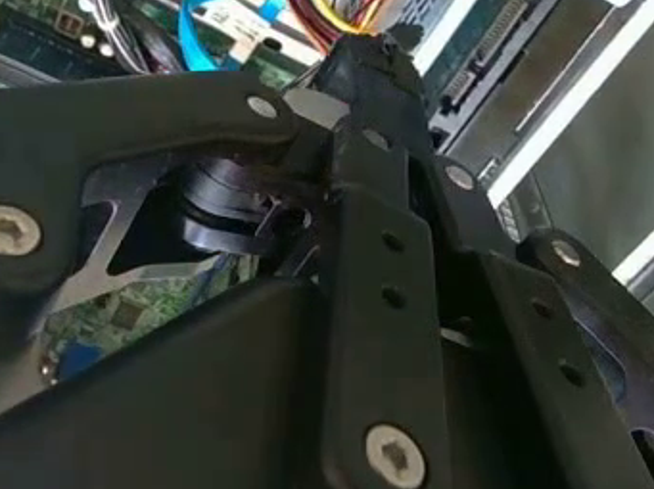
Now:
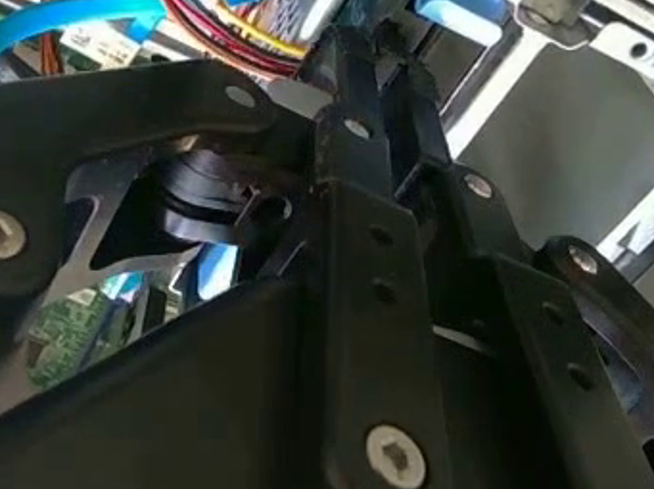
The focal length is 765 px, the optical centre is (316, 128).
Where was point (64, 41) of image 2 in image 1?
[205, 18]
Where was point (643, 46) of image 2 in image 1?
out of view
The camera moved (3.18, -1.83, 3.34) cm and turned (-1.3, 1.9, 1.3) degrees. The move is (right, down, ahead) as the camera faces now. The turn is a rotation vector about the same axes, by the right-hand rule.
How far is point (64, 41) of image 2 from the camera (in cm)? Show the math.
Match in image 1: (205, 18)
Lens distortion: small
Corrected for the turn = (205, 18) rotated by (1.3, -1.9, -1.3) degrees = (176, 2)
Parallax in x = 176 - 64 = 112 px
Pixels from centre = 176 - 316 = -140 px
Depth = (focal length * move right - pixels from centre * move ahead) / parallax = (765 * 3.18 - (-140) * 3.34) / 112 = (2432.7 - (-467.6)) / 112 = 2900.3 / 112 = 25.9 cm
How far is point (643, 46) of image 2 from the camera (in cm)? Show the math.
Match in image 1: out of view, so can't triangulate
Depth ≈ 14.9 cm
